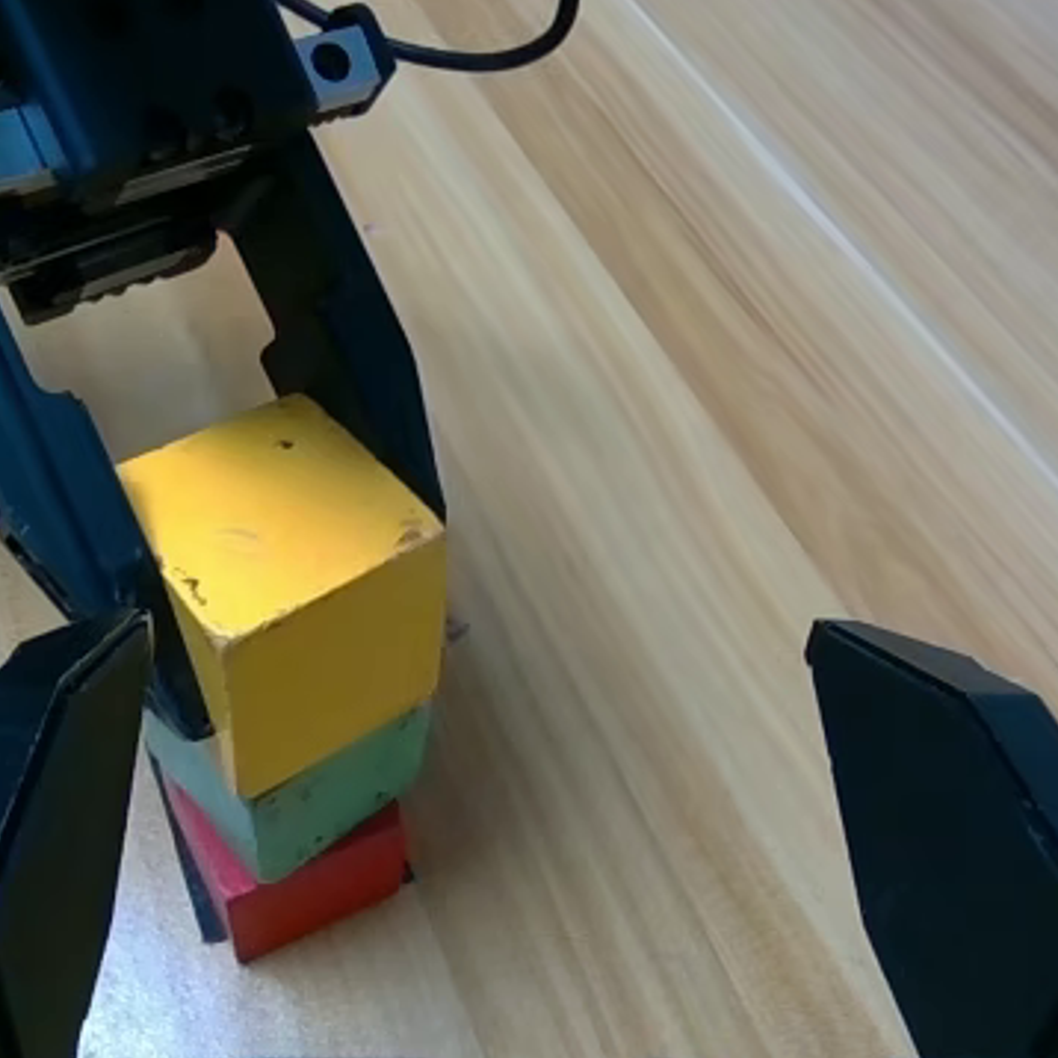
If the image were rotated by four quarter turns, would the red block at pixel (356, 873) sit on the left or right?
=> left
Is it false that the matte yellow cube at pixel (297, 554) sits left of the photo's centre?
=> no
